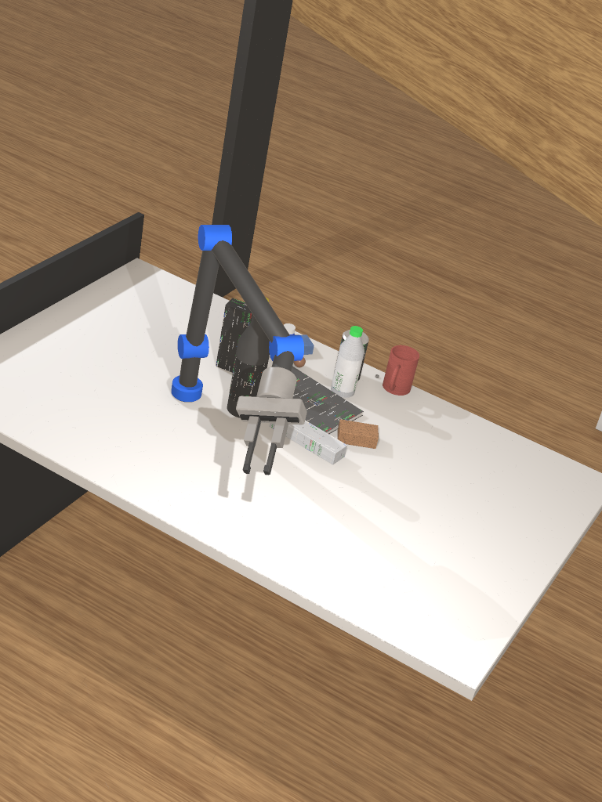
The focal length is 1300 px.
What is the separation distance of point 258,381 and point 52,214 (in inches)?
100.66

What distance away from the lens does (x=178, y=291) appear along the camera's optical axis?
11.257 ft

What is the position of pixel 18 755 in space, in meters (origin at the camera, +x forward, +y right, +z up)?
(3.049, -0.665, -0.835)

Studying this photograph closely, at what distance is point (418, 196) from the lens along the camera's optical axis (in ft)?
19.590

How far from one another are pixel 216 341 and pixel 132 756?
1033mm

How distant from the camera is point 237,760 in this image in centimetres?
314.7

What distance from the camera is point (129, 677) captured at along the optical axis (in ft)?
10.836

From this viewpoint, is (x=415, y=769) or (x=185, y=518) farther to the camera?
(x=415, y=769)

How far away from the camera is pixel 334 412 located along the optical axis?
307.4 cm

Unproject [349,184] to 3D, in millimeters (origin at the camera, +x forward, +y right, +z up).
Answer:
(5955, 225, 996)

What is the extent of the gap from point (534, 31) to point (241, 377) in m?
3.829

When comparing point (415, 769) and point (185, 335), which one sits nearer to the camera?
point (185, 335)

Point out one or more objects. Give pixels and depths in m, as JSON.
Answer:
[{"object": "bottle", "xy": [349, 364], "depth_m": 3.099}]

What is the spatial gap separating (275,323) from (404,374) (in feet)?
1.782

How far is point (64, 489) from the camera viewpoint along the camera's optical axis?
12.267 ft

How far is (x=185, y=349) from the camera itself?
2.943m

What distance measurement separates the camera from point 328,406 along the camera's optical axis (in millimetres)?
3091

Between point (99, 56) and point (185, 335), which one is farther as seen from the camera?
point (99, 56)
